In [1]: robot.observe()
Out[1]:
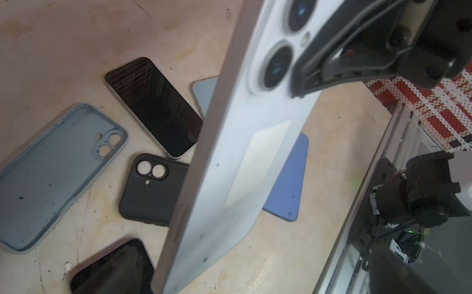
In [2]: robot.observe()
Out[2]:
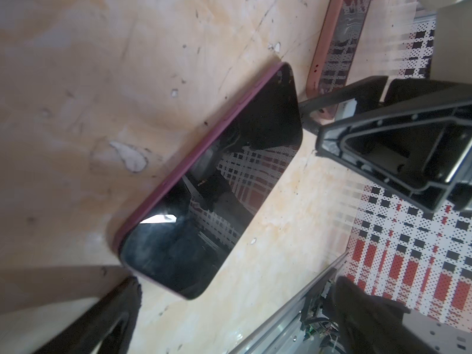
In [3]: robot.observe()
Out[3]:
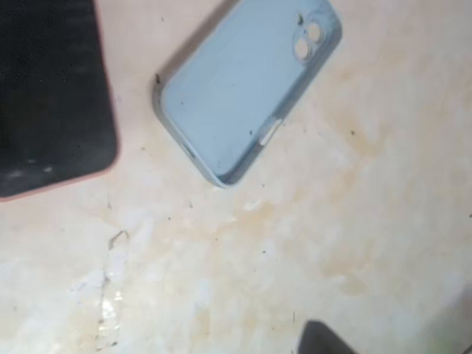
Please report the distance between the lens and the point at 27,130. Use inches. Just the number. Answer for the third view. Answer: 6.6
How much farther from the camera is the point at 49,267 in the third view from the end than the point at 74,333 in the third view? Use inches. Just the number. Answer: 3.4
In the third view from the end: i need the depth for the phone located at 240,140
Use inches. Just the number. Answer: 3.7
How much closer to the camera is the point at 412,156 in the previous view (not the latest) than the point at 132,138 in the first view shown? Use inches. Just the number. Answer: 9.2
